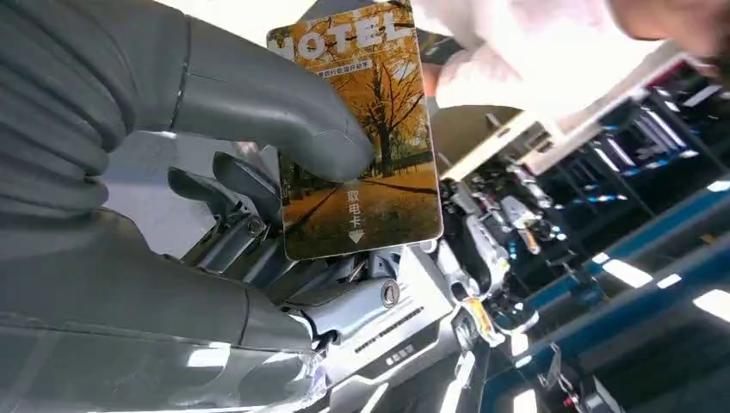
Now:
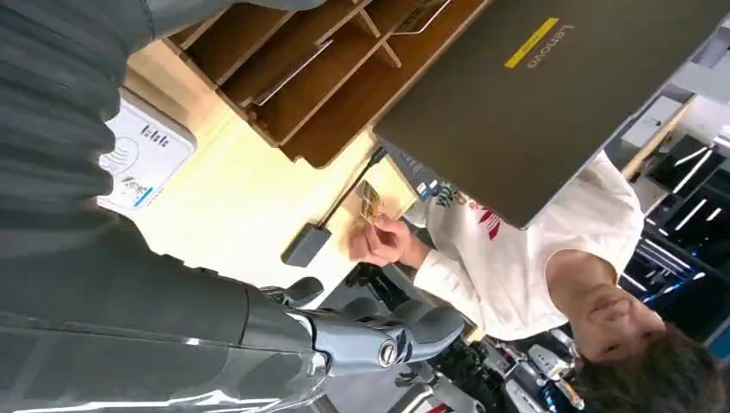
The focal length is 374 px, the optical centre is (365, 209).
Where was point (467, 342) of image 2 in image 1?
[439, 178]
